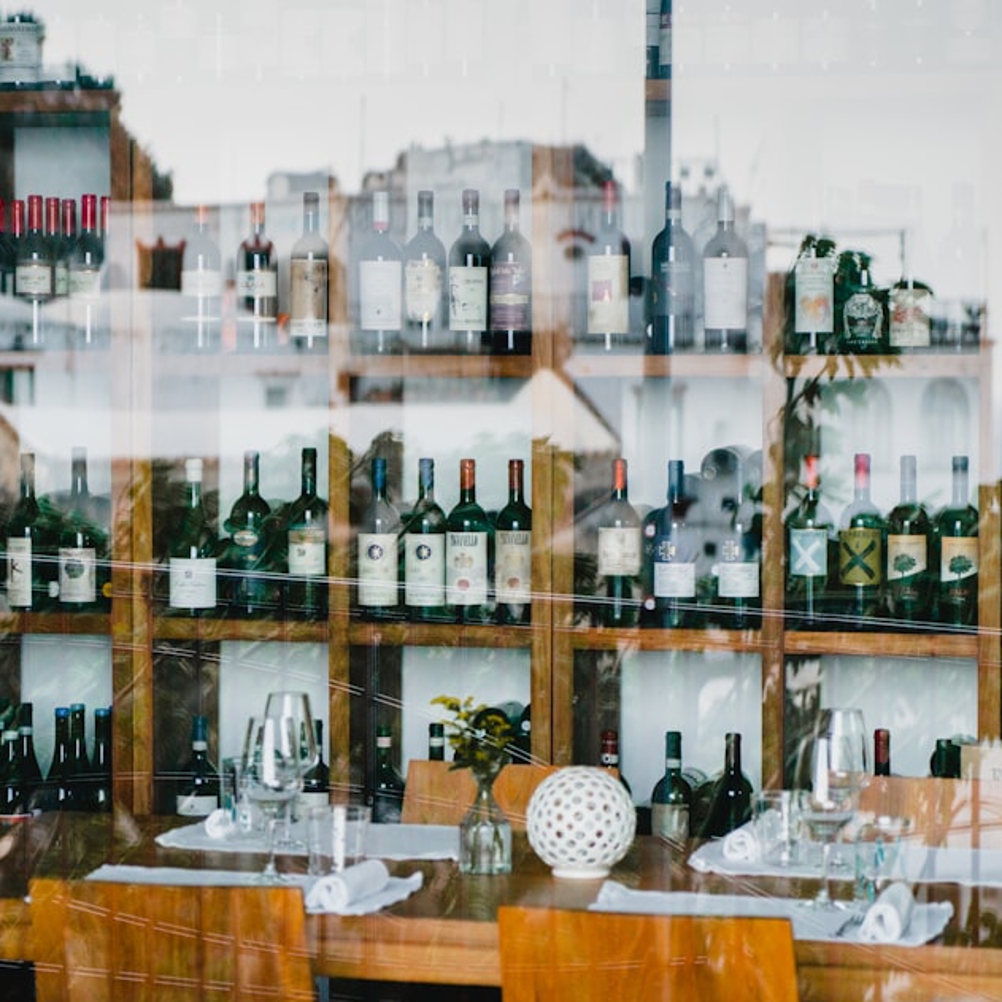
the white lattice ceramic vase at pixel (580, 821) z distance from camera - 3.8 m.
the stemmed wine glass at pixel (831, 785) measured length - 0.3 m.
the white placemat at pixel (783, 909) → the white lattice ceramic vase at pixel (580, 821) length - 0.3 m.
